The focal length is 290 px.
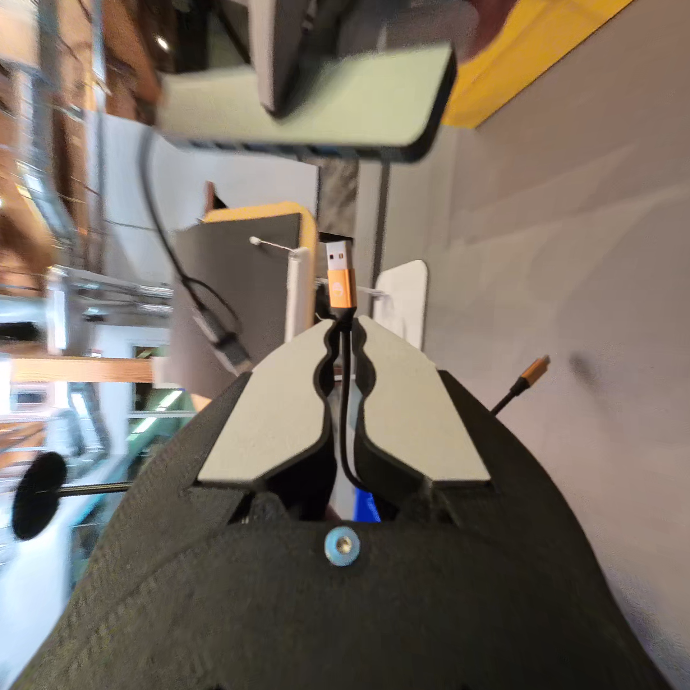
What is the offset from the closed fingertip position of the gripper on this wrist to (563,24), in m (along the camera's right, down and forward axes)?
(0.150, -0.211, 0.057)

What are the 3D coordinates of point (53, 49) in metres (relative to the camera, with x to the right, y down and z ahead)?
(-2.473, -2.501, 2.452)

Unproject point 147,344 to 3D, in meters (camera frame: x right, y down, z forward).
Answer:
(-2.504, -0.002, 3.664)

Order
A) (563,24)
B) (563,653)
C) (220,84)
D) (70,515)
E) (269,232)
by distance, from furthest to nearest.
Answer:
(70,515)
(269,232)
(563,24)
(220,84)
(563,653)

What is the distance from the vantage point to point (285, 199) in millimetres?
4498

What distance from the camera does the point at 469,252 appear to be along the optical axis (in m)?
0.318

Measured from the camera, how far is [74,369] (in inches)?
92.94

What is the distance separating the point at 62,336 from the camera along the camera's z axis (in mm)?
2500

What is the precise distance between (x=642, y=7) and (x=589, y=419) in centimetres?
26.2

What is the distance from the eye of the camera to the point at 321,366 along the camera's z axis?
0.317ft

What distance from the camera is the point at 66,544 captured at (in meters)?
2.577

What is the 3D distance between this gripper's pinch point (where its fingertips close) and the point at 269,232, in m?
0.319

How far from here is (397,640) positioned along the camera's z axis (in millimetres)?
40

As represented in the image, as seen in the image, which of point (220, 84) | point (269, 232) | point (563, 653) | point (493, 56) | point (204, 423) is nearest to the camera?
point (563, 653)

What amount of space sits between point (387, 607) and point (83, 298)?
378.9 centimetres

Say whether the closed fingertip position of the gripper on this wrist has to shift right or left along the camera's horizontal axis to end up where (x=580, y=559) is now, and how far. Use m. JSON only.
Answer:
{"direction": "right", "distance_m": 0.041}

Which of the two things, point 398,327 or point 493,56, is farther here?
point 398,327

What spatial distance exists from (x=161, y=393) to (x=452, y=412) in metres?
5.561

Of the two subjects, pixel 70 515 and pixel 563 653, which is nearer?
pixel 563 653

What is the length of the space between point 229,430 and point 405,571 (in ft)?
0.165

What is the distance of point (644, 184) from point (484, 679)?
25.6 centimetres

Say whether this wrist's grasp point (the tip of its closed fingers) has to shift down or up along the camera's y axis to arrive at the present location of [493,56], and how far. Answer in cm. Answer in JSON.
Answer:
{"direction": "up", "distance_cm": 21.3}

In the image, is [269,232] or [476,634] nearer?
[476,634]

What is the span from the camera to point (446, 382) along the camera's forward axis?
0.294 feet

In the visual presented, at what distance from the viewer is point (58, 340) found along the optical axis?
2.486m

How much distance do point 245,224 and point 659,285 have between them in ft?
1.448

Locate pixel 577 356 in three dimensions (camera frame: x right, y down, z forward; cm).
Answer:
(16.7, 0.8, 20.7)
